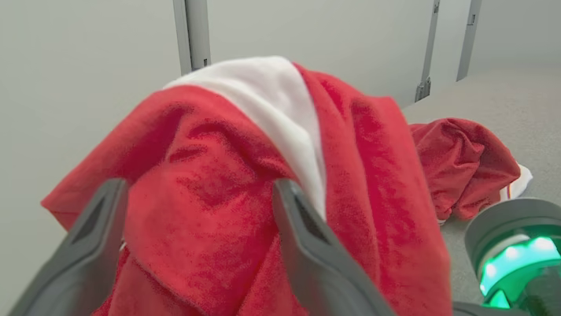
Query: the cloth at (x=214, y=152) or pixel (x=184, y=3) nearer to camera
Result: cloth at (x=214, y=152)
